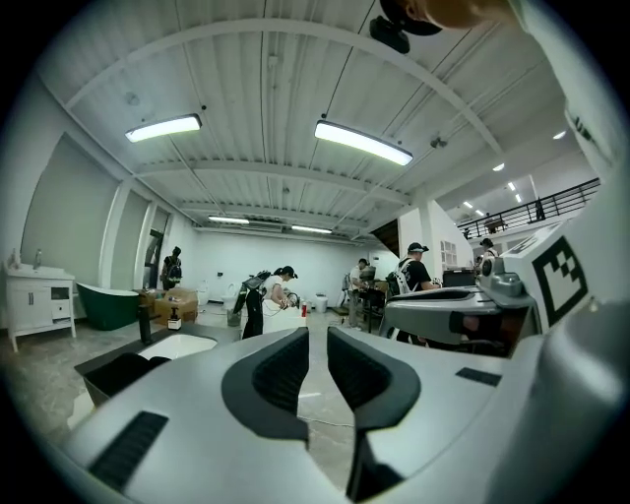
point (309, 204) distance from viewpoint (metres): 3.5
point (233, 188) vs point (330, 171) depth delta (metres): 0.5
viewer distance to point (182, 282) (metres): 3.6
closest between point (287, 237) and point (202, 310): point (202, 310)
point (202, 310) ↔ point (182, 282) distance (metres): 1.3
